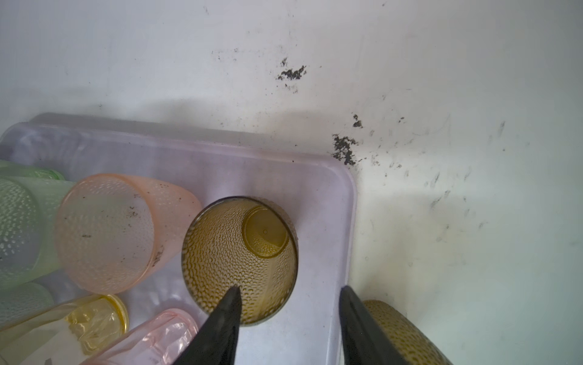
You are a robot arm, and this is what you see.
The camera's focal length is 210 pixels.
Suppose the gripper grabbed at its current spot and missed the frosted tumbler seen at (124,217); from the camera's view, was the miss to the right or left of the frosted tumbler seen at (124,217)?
right
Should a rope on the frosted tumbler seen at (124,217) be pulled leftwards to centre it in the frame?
no
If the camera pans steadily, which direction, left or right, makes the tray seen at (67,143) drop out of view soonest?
right
